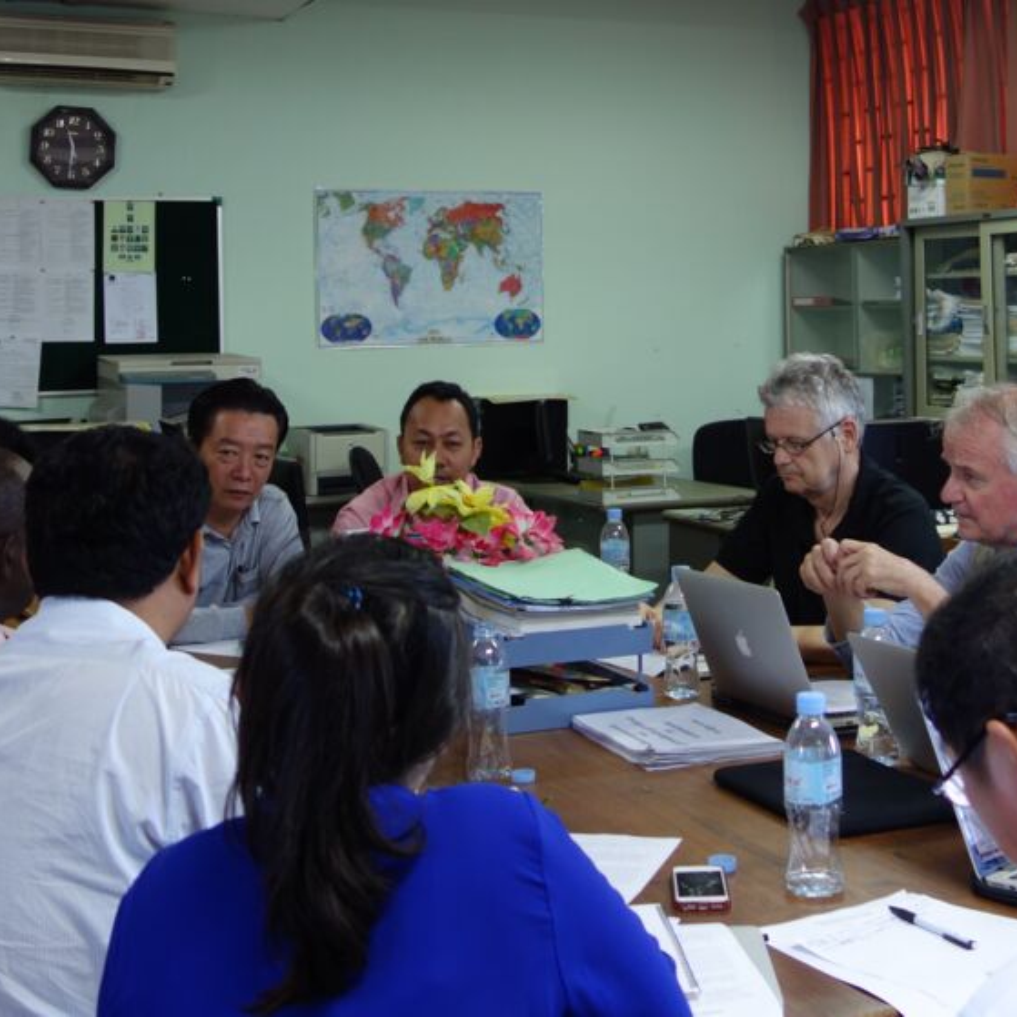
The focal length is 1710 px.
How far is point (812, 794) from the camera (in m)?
2.148
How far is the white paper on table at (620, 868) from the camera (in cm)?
215.6
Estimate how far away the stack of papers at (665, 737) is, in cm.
272.7
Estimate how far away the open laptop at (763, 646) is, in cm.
289.5
